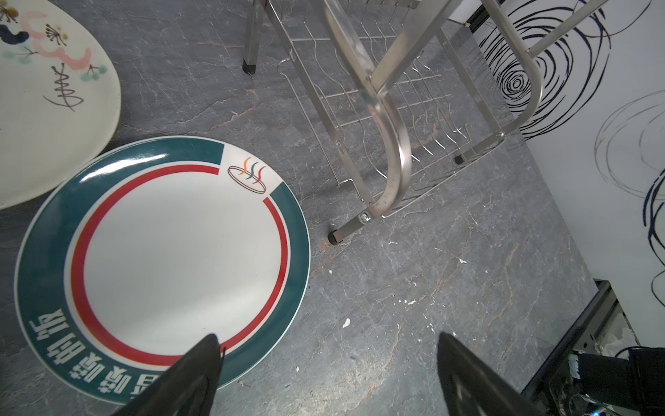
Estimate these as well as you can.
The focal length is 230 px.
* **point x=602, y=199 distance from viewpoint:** 54.2 centimetres
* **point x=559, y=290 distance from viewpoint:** 46.0 centimetres
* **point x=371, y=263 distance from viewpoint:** 29.0 centimetres
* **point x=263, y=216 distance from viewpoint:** 24.1 centimetres
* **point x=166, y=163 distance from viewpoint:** 21.2 centimetres
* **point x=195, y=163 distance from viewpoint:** 22.3 centimetres
